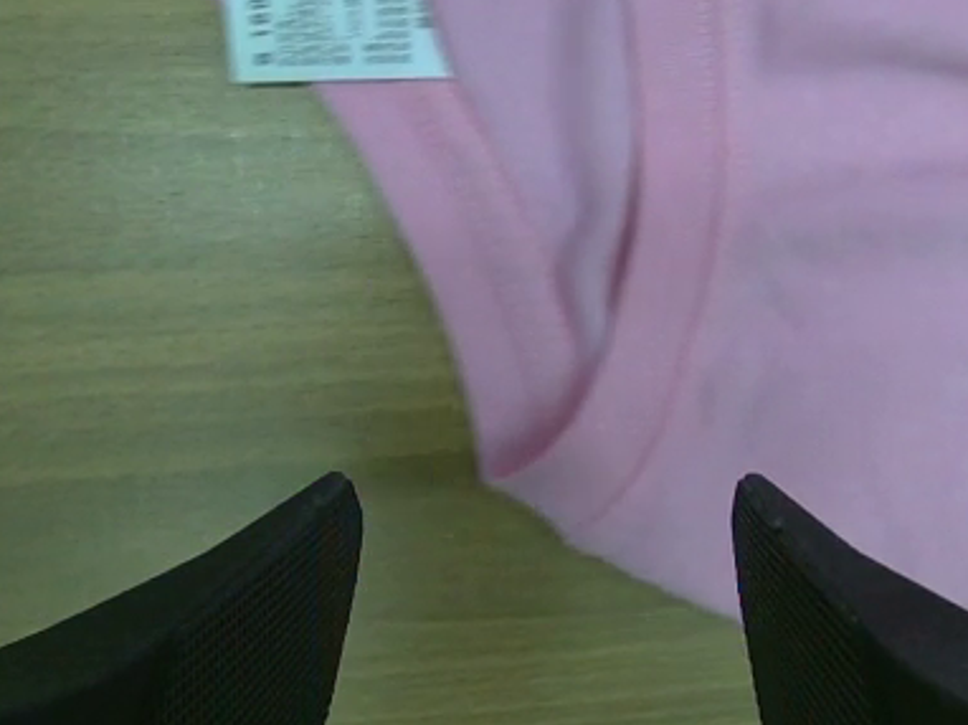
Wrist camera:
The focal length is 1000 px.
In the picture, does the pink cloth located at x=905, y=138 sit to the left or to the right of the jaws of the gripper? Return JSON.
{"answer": "right"}
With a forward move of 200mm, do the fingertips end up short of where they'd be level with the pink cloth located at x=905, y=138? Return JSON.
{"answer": false}
